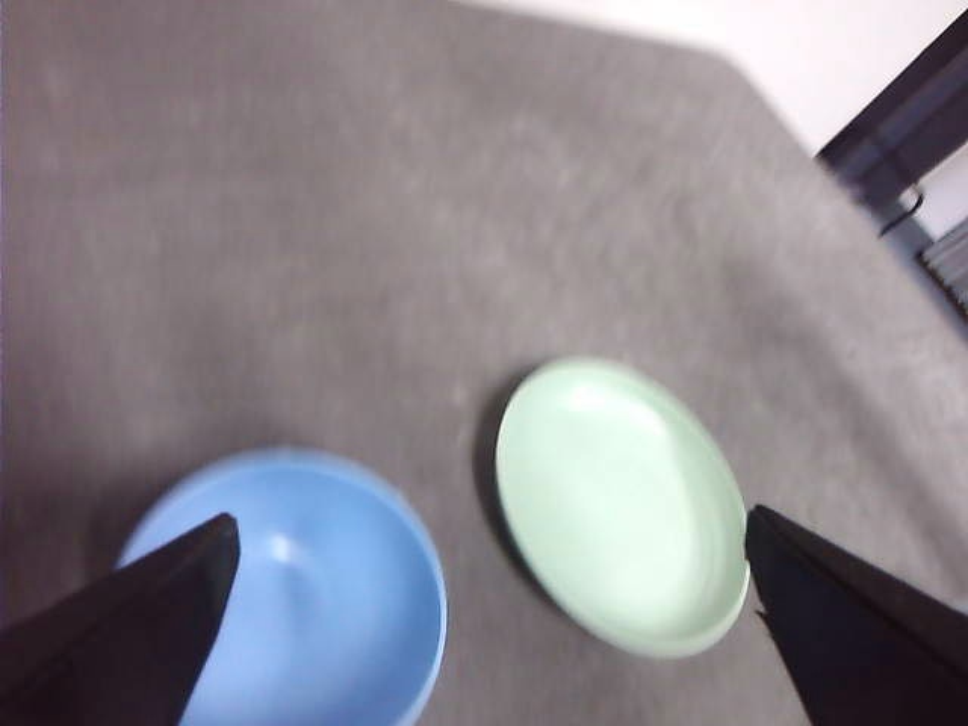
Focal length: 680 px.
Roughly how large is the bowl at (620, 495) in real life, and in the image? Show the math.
True size ~ 20.0 cm
Edges: (534, 373), (713, 641)
Size in the image = sqrt((713 - 534)**2 + (641 - 373)**2) = 322 px
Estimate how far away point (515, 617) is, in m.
0.39
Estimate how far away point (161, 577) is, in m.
0.10
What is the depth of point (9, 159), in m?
0.39
